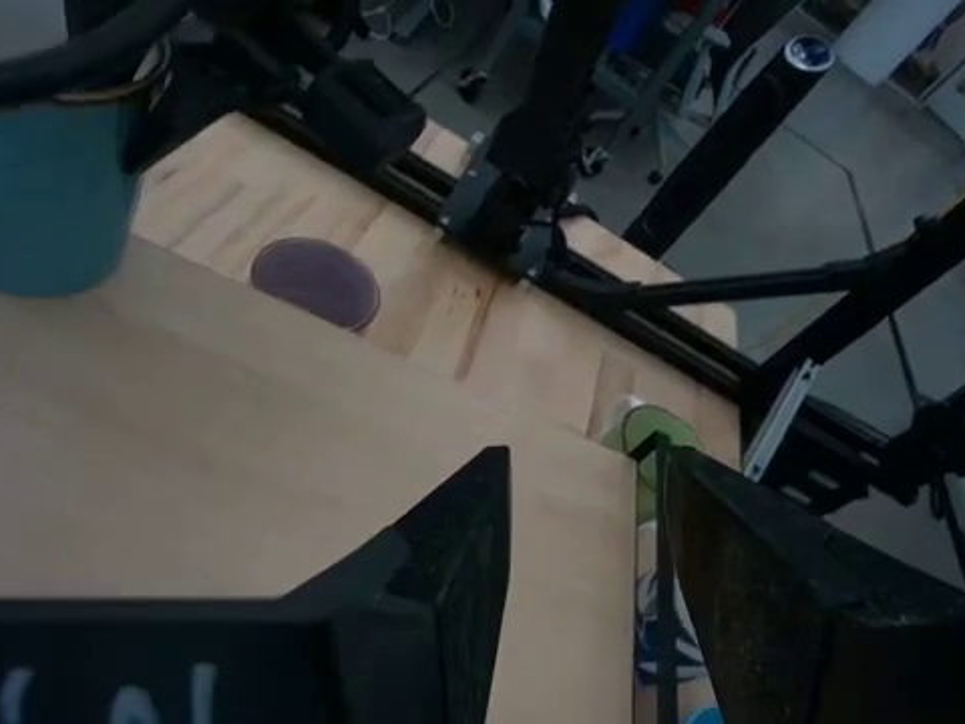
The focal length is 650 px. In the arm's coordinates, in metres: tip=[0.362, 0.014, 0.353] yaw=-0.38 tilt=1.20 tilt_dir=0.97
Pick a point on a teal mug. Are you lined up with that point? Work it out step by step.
Teal mug: at (13, 182)
Going straight down, the gripper lands: below the image
Gap right in the image: about -0.168 m
Gap up in the image: about 0.153 m
Image right, in the arm's axes = (cos(yaw), sin(yaw)) = (cos(-0.38), sin(-0.38)) = (0.929, -0.371)
Image up, in the arm's axes = (-sin(yaw), cos(yaw)) = (0.371, 0.929)
Move = gap right * image right + gap up * image up = -0.168 * (0.929, -0.371) + 0.153 * (0.371, 0.929) = (-0.099, 0.204) m
Goal = tip + move = (0.362, 0.014) + (-0.099, 0.204) = (0.263, 0.218) m
Length of the move = sqrt((-0.099)^2 + 0.204^2) = 0.227 m
Lined up (within 0.02 m)? 0.227 >= 0.02, so no
